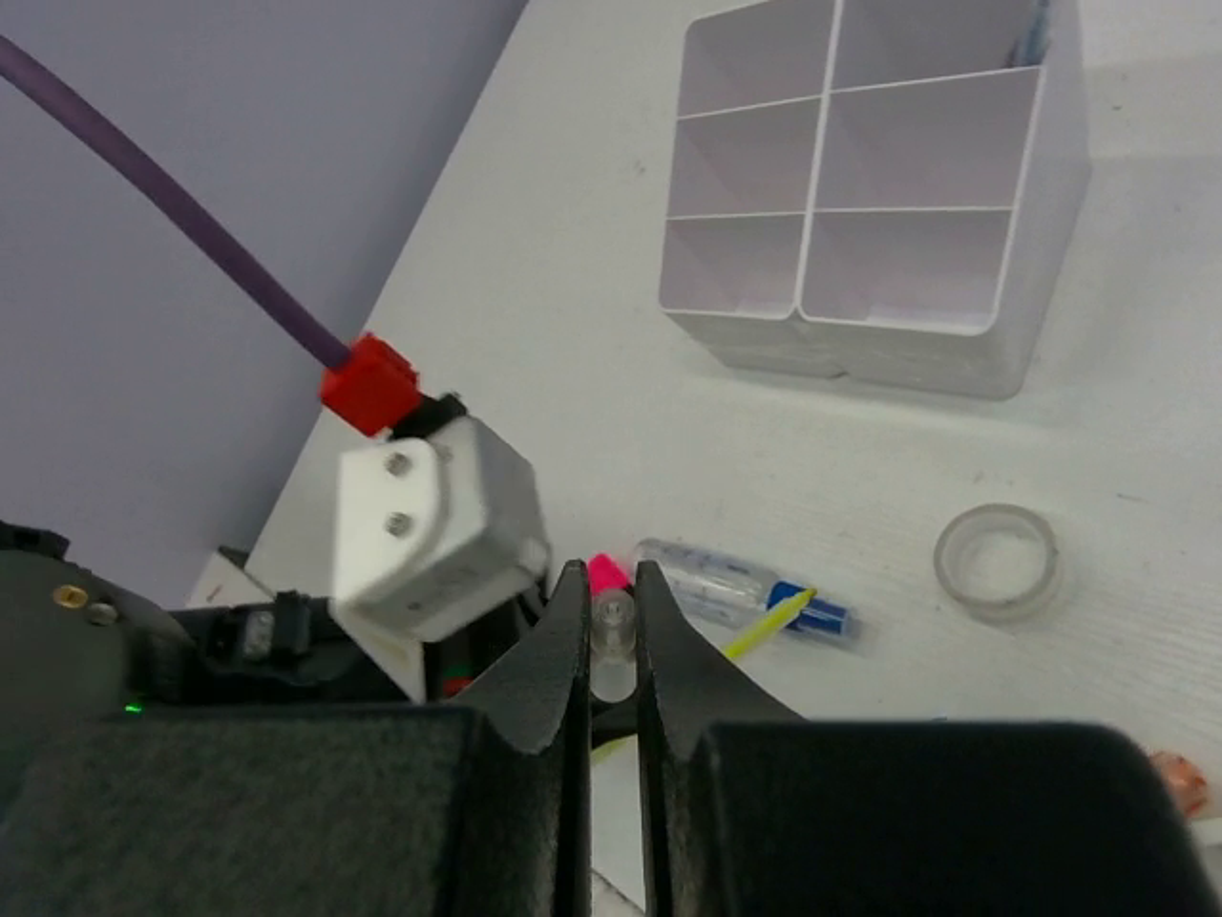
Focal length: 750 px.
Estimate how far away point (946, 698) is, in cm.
33.7
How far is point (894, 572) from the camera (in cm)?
37.2
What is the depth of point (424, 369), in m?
0.69
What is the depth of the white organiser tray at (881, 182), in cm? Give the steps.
Physical size ≈ 20.9 cm
Opposite edges: (674, 162), (1079, 204)
Size in the image = √((1079 − 674)² + (204 − 162)²) = 407 px
Depth = focal length × physical size ÷ size in the image = 750 × 20.9 ÷ 407 = 38.5 cm
